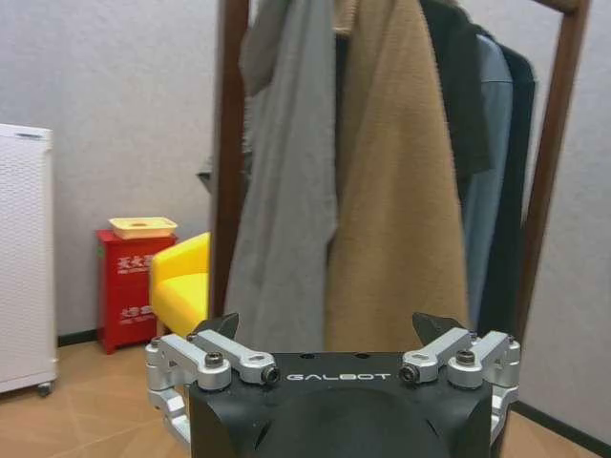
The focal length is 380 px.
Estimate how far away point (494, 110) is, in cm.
48.0
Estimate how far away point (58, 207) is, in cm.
174.4
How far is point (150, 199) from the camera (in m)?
2.012
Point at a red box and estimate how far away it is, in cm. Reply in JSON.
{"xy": [137, 277], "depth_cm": 183.6}
